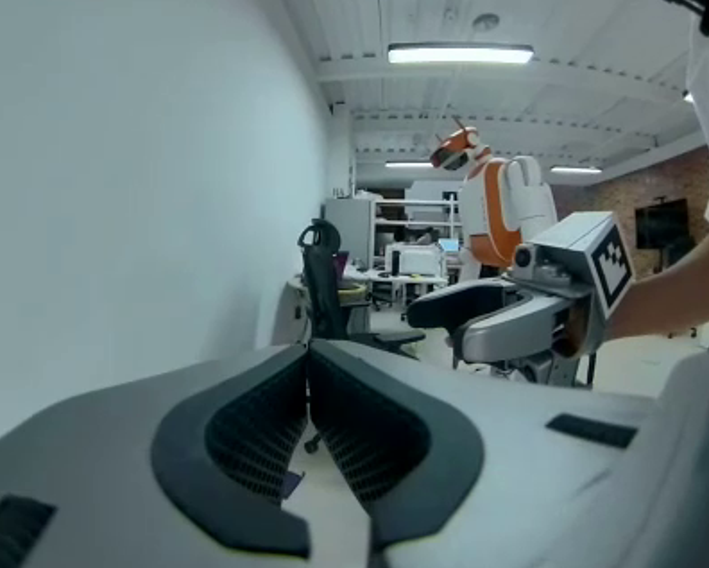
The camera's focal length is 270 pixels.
<question>For this image, is pixel column 396, row 294 less than 2500 millimetres away from the camera? (yes/no)</question>
<answer>no</answer>
<question>From pixel column 283, row 196, how far is pixel column 423, row 167 in millimetres? Number only.</question>
<answer>3349</answer>
<question>Which has the lower depth value, pixel column 502, row 214 or pixel column 61, row 129?</question>
<answer>pixel column 61, row 129</answer>
<question>I'd like to know the distance between pixel column 97, row 296 and pixel column 396, row 294. Use millimetres. Number only.</question>
<answer>4041</answer>
